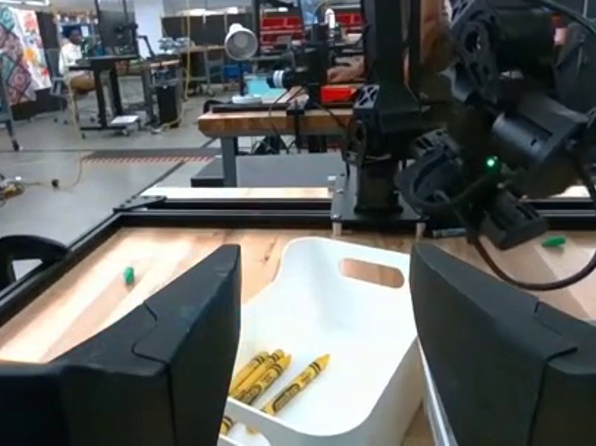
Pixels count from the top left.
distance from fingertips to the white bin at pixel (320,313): 12.3in
